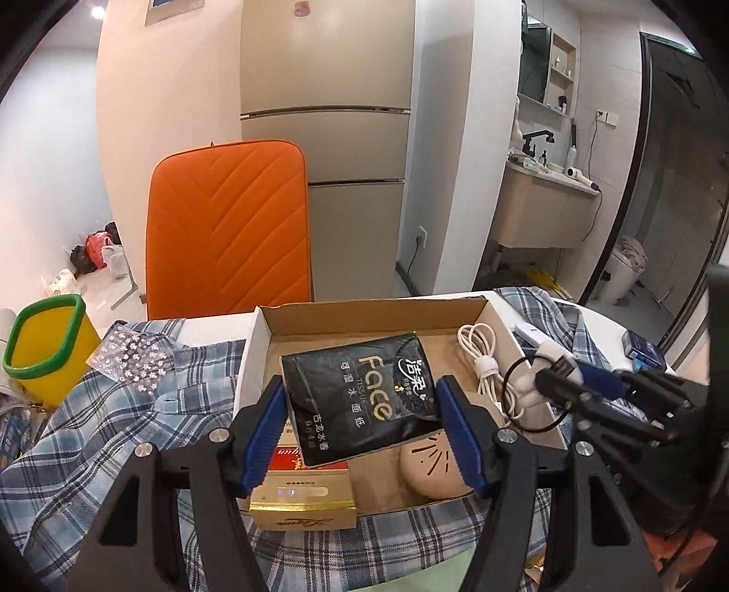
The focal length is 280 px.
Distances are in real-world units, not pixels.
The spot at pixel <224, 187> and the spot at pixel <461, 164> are 90.3 cm apart.
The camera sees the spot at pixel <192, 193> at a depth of 40.1 cm.
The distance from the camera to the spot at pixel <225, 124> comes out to 97.5 cm.
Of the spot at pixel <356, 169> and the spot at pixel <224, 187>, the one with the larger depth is the spot at pixel <356, 169>.
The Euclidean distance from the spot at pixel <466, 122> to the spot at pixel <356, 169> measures 48.4 cm.
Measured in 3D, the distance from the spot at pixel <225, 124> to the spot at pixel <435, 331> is 132.2 cm.
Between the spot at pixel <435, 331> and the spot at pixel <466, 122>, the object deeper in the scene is the spot at pixel <466, 122>.
